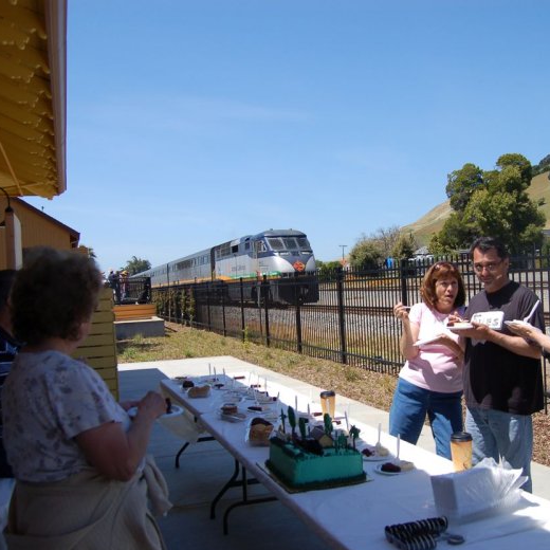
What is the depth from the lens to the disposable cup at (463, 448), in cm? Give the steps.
Opposite edges: (461, 431), (461, 470)
Real size parallel to the image plane: about 16.1 cm
Apparent size = 470 - 431 = 39 px
Focal length: about 600 px
Depth = focal length * real size / apparent size = 600 * 16.1 / 39 = 247.7 cm
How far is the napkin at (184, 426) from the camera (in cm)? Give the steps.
Opposite edges: (163, 414), (197, 440)
Real size parallel to the image plane: about 20.2 cm
Apparent size = sqrt((197 - 163)^2 + (440 - 414)^2) = 43 px
Depth = focal length * real size / apparent size = 600 * 20.2 / 43 = 281.9 cm
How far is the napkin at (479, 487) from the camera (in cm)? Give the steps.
Opposite edges: (434, 507), (528, 477)
Real size parallel to the image plane: about 33.9 cm
Apparent size = sqrt((528 - 434)^2 + (507 - 477)^2) = 99 px
Depth = focal length * real size / apparent size = 600 * 33.9 / 99 = 205.5 cm
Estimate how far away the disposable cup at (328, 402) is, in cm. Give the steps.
Opposite edges: (332, 390), (331, 418)
Real size parallel to the image plane: about 16.4 cm
Apparent size = sqrt((332 - 331)^2 + (418 - 390)^2) = 28 px
Depth = focal length * real size / apparent size = 600 * 16.4 / 28 = 351.4 cm
